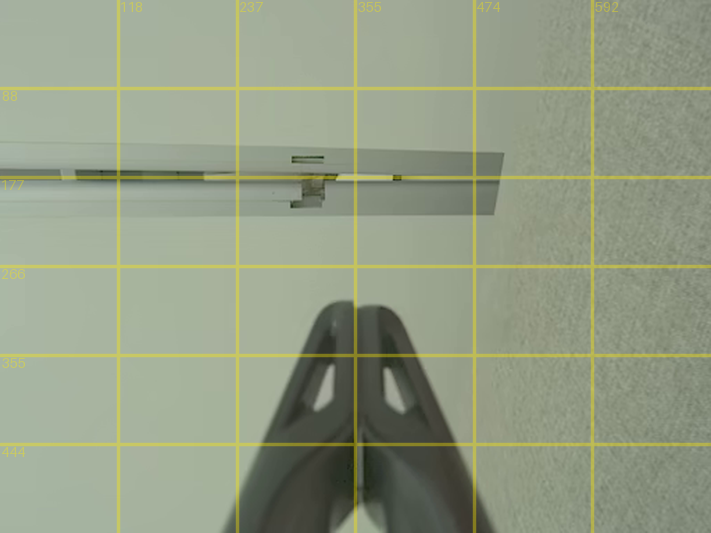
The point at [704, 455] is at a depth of 21 centimeters.
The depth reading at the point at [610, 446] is 26 centimeters.
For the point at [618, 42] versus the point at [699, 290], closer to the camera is the point at [699, 290].
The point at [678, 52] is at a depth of 22 centimeters.
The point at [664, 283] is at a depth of 23 centimeters.
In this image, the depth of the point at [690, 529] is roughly 21 centimeters.
